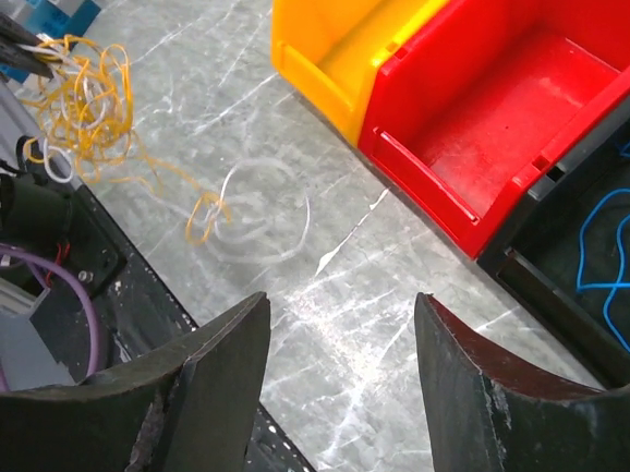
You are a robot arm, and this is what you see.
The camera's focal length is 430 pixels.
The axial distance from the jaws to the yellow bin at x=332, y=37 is 30.0 centimeters.
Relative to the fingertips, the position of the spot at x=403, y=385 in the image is lower.
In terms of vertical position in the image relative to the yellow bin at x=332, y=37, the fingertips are further down.
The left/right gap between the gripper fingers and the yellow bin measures 1.8 centimeters to the left.
